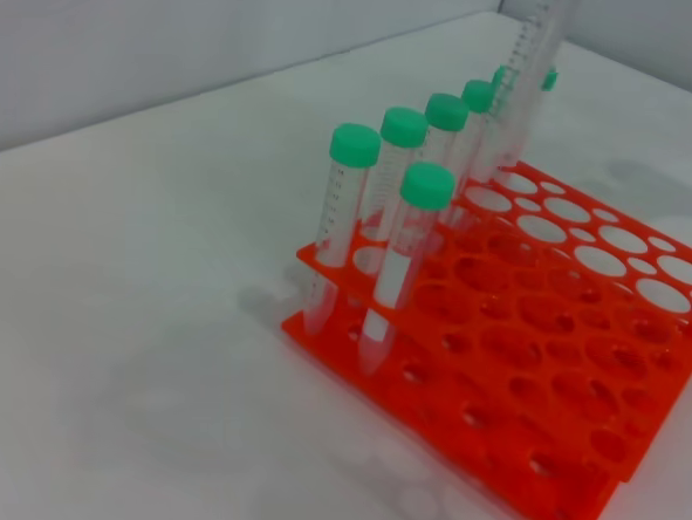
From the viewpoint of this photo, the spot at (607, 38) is 890 millimetres away.
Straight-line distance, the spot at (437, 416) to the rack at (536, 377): 52 millimetres.
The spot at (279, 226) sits 435 millimetres from the camera.
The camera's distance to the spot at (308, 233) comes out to 436 millimetres.
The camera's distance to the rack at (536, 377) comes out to 306 millimetres.
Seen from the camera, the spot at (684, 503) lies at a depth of 337 millimetres.
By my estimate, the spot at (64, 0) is 422 millimetres from the camera.
